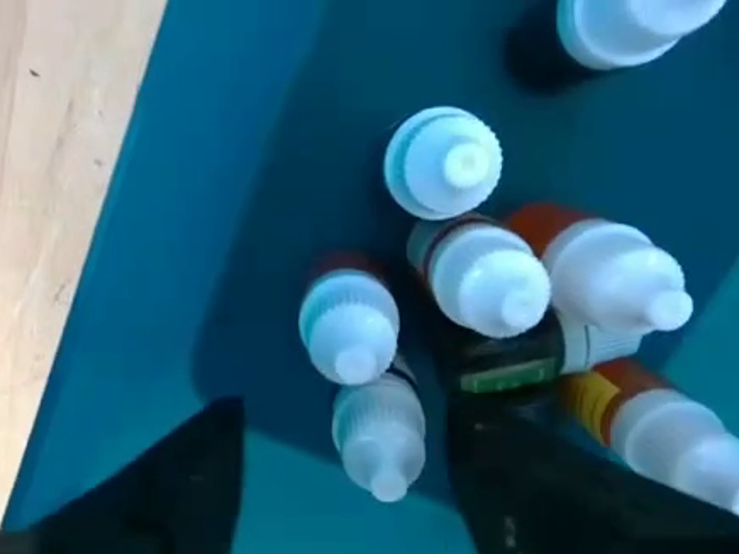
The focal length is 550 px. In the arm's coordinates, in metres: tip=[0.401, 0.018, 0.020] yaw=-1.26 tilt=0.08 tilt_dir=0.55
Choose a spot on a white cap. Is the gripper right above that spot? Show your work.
White cap: pixel (378, 436)
Going straight down, the gripper lands at: (340, 406)
Offset right in the picture ≈ 0.006 m
Offset up in the picture ≈ 0.001 m
Picture right, in the arm's axes = (cos(yaw), sin(yaw)) = (cos(-1.26), sin(-1.26)) = (0.306, -0.952)
Picture up, in the arm's axes = (-sin(yaw), cos(yaw)) = (0.952, 0.306)
Move = offset right × picture right + offset up × picture up = 0.006 × (0.306, -0.952) + 0.001 × (0.952, 0.306) = (0.003, -0.005) m
Goal = tip + move = (0.401, 0.018) + (0.003, -0.005) = (0.404, 0.013) m
Distance to move = √(0.003² + (-0.005)²) = 0.006 m
Lined up (within 0.02 m)? 0.006 < 0.02, so yes
